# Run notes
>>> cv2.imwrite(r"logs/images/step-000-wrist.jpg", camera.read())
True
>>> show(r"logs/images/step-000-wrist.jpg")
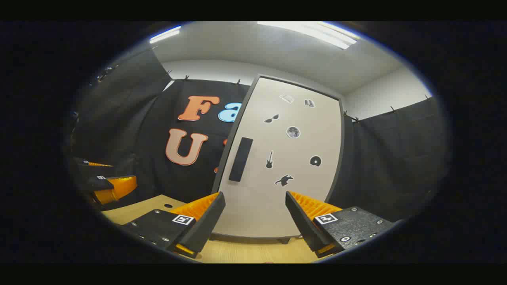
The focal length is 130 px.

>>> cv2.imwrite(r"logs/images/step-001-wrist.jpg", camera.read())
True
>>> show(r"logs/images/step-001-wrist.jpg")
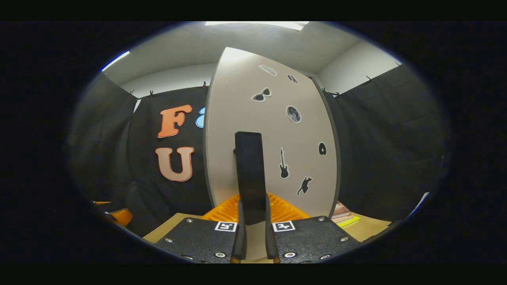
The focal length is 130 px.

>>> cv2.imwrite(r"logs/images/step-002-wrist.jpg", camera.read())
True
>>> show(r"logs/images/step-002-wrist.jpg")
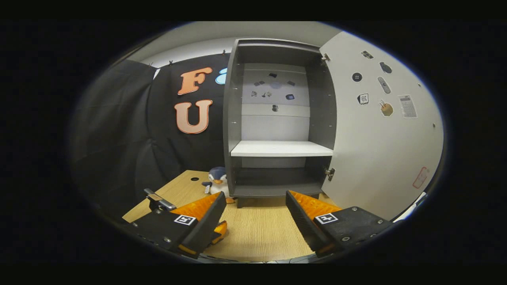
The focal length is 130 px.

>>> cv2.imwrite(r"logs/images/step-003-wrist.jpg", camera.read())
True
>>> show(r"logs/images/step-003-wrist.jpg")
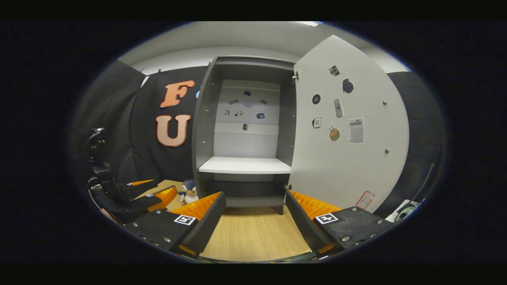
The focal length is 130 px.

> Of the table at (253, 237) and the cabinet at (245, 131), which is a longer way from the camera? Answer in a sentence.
The cabinet lies farther out.
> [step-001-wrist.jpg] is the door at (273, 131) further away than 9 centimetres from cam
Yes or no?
Yes
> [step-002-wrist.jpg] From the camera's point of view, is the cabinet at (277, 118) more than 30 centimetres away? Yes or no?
Yes
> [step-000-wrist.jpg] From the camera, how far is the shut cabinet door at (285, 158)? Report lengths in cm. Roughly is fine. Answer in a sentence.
That's 36 centimetres.
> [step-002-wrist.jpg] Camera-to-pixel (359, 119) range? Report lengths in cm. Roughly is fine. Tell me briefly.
Close to 25 centimetres.
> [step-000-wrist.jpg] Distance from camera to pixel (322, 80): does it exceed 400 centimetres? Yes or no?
No
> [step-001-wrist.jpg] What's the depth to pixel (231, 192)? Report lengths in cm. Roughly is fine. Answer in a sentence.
Its depth is about 15 centimetres.
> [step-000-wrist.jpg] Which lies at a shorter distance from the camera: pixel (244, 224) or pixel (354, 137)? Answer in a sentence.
That would be pixel (244, 224).
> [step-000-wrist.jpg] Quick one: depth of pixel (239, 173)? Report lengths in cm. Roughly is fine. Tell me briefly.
33 centimetres or so.
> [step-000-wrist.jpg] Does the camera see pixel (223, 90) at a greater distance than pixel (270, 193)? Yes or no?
Yes
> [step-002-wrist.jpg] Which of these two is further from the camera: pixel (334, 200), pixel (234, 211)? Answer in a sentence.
I'd go with pixel (234, 211).
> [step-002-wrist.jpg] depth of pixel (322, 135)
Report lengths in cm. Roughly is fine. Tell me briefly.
About 51 centimetres from the camera.
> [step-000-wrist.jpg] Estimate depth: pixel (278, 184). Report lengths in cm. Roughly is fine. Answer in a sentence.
That's 35 centimetres.
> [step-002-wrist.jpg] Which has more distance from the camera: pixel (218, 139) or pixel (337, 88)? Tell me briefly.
Farther: pixel (218, 139)
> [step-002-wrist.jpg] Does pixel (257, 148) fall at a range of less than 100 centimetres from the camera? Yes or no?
Yes
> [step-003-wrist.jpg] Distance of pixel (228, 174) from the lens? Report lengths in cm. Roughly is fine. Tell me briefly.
Estimated at 79 centimetres.
